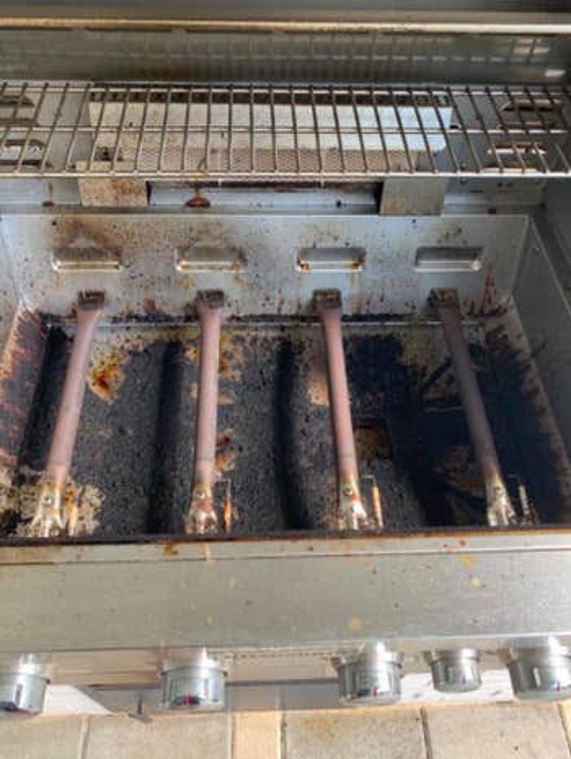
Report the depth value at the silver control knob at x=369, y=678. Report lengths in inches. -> ~31.6 in
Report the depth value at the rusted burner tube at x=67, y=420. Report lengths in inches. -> ~39.9 in
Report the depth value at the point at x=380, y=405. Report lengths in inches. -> ~44.5 in
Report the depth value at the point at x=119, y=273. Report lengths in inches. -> ~44.1 in
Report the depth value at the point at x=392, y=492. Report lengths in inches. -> ~41.4 in
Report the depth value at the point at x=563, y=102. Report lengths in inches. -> ~38.3 in
